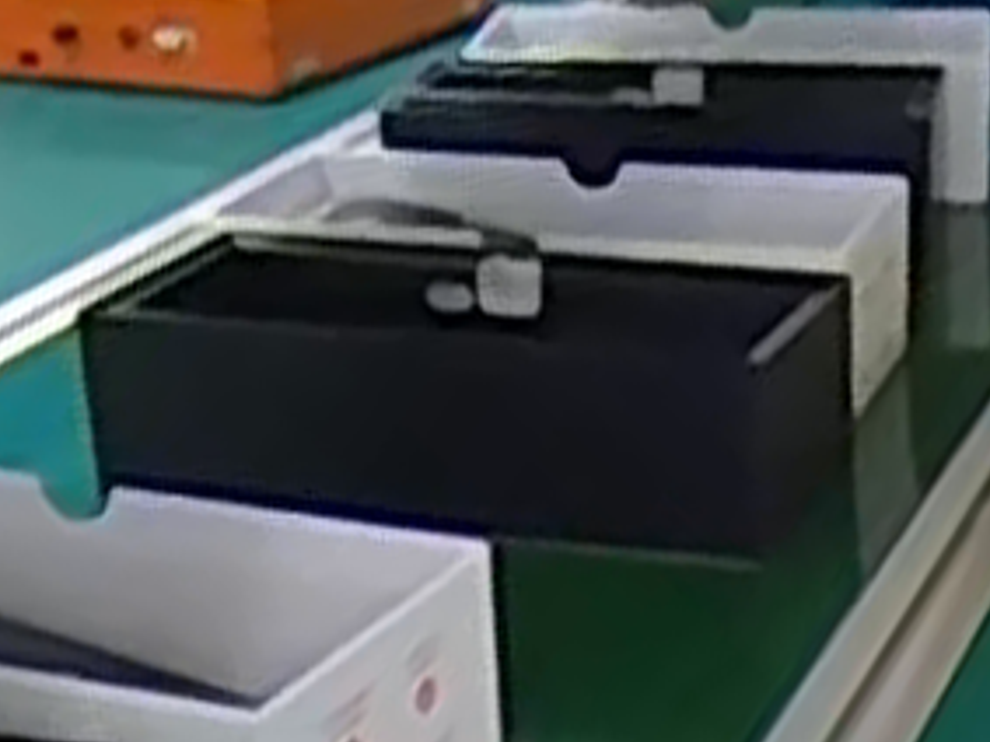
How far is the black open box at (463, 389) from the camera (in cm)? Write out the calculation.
Edge pixels: (82, 359), (850, 424)
True span ≈ 27.8 cm
Apparent span = √((850 − 82)² + (424 − 359)²) = 771 px
Focal length ≈ 2650 px
Distance = focal length × true span ÷ apparent span = 2650 × 27.8 ÷ 771 = 95.6 cm
